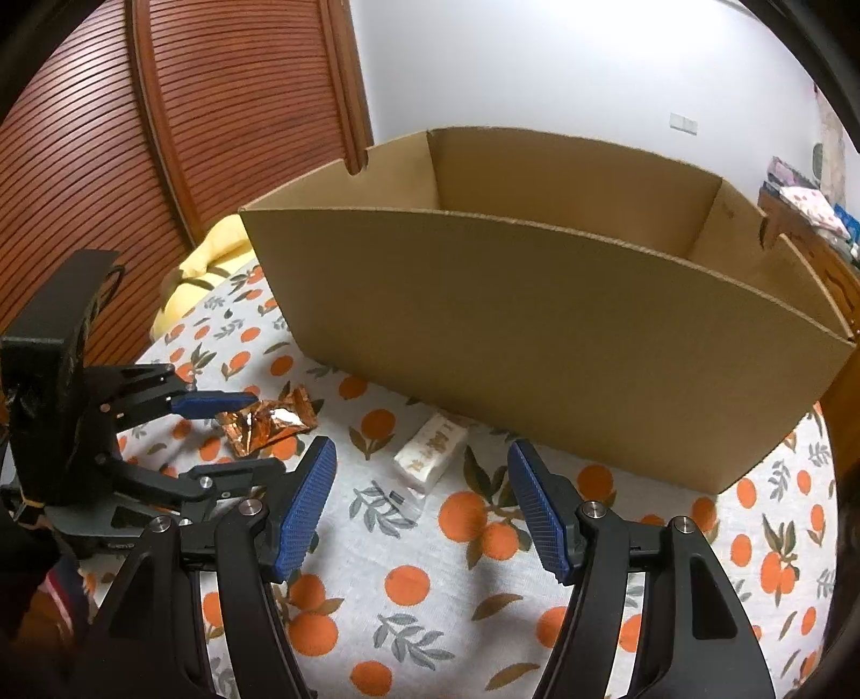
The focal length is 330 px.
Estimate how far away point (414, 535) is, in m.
0.14
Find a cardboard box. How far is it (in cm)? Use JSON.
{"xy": [538, 334], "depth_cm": 11.7}
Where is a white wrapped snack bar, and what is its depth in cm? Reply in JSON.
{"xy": [430, 455], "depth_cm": 16.0}
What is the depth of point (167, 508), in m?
0.11
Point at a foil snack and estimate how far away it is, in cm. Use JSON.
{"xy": [269, 425], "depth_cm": 19.1}
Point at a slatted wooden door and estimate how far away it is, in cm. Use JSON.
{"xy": [215, 108], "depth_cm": 53.8}
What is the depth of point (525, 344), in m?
0.12
